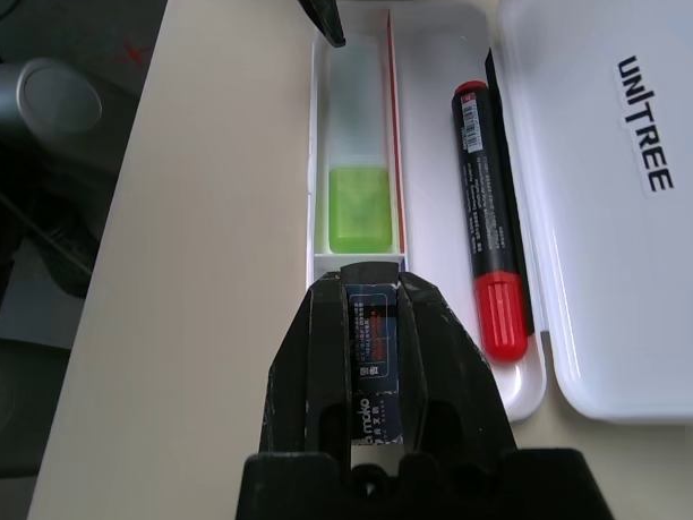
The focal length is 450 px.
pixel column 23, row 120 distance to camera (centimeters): 33.1
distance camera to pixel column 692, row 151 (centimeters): 13.9
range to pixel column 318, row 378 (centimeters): 8.2
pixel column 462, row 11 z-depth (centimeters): 23.6
